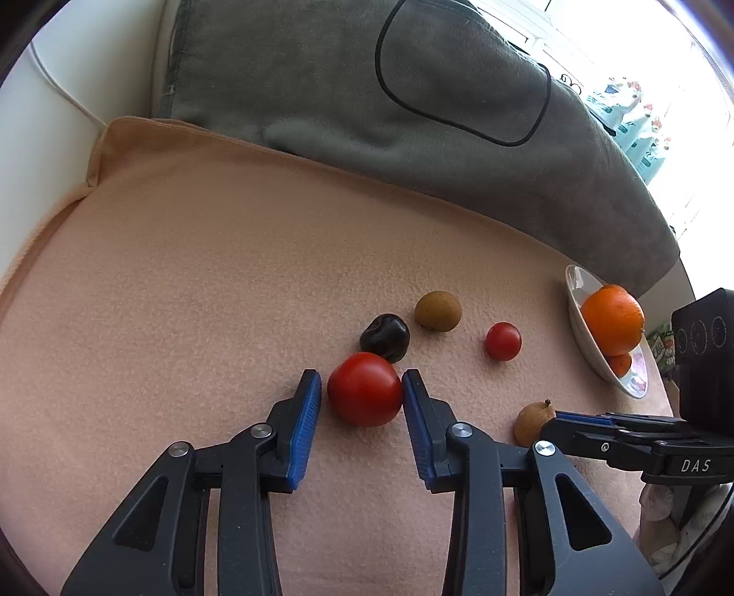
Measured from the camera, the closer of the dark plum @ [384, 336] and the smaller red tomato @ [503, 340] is the dark plum.
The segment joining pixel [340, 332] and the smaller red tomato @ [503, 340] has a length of 4 inches.
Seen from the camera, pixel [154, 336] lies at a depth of 4 inches.
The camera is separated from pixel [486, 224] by 11 inches.
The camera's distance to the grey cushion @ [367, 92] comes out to 7 inches.
